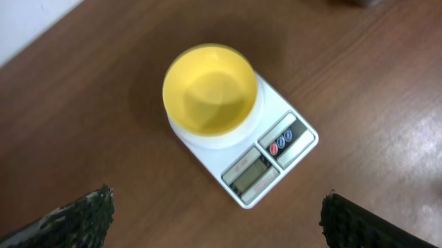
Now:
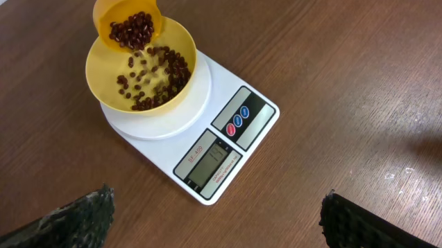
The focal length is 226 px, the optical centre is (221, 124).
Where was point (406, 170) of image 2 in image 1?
[424, 208]
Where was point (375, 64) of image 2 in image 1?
[418, 105]
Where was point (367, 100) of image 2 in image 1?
[401, 139]
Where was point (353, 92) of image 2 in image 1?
[390, 130]
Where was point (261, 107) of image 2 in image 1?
[302, 132]
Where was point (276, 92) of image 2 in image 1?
[318, 119]
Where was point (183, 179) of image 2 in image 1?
[229, 184]
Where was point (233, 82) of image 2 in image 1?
[281, 105]
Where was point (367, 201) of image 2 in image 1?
hidden
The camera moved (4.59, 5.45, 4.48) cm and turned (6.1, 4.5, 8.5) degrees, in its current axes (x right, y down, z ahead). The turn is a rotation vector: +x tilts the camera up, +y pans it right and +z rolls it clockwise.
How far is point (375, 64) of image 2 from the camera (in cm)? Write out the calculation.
Match in image 1: (418, 105)
Lens distortion: small
Without the rotation = (418, 105) rotated by (-6.1, -4.5, -8.5) degrees = (384, 104)
Disparity in y = 104 - 64 = 40 px
Pixels from centre = 104 - 124 = -20 px
Depth = (focal length × move down - pixels from centre × move ahead) / disparity = (226 × 5.45 - (-20) × 4.48) / 40 = (1231.7 - (-89.6)) / 40 = 1321.3 / 40 = 33.0 cm
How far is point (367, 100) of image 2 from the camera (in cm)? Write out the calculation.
Match in image 1: (401, 139)
Lens distortion: small
Without the rotation = (401, 139) rotated by (-6.1, -4.5, -8.5) degrees = (377, 137)
Disparity in y = 137 - 100 = 37 px
Pixels from centre = 137 - 124 = 13 px
Depth = (focal length × move down - pixels from centre × move ahead) / disparity = (226 × 5.45 - 13 × 4.48) / 37 = (1231.7 - 58.24) / 37 = 1173.46 / 37 = 31.7 cm
